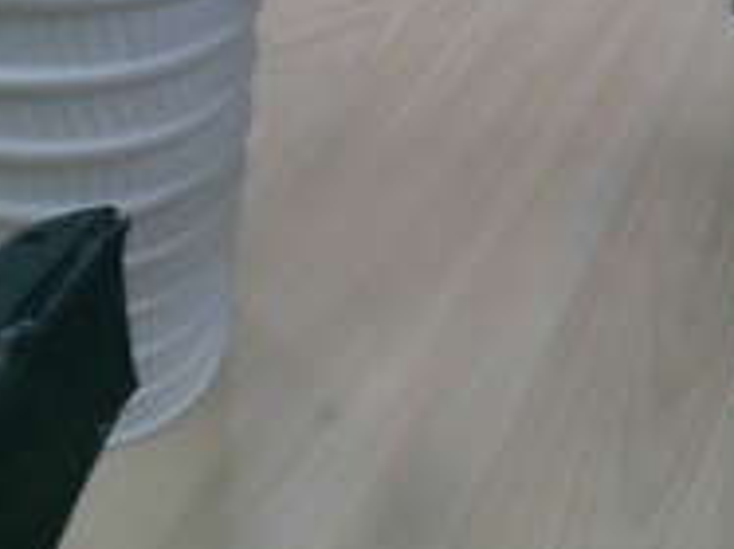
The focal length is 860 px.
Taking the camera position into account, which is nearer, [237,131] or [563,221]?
[237,131]

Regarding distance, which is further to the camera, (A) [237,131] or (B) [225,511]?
(B) [225,511]

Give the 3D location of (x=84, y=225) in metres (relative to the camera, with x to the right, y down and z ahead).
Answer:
(-0.030, -0.005, 0.091)

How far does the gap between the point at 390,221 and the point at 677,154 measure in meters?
0.14

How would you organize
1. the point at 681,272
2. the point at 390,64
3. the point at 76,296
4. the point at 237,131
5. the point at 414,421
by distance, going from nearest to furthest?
1. the point at 76,296
2. the point at 237,131
3. the point at 414,421
4. the point at 681,272
5. the point at 390,64

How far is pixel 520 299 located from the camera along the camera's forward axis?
27.2cm

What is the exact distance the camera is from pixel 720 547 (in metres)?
0.22

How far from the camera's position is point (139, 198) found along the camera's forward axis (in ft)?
0.52

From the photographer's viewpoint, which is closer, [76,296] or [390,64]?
[76,296]

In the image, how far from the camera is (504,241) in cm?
29.0

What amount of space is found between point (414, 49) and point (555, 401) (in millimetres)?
184

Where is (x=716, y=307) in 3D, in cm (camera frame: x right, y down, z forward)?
(11.7, 1.1, 28.8)

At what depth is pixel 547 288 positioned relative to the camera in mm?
278

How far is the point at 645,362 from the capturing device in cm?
26.4

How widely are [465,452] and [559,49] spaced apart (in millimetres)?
232

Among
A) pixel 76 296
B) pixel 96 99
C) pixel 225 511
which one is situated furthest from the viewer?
pixel 225 511

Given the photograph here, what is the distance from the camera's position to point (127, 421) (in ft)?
0.68

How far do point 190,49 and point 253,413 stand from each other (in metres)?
0.11

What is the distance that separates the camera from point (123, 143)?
0.15 meters

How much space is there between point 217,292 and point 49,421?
12.7cm

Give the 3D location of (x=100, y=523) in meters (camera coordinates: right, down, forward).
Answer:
(-0.060, 0.056, 0.197)

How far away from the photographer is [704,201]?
32.8cm
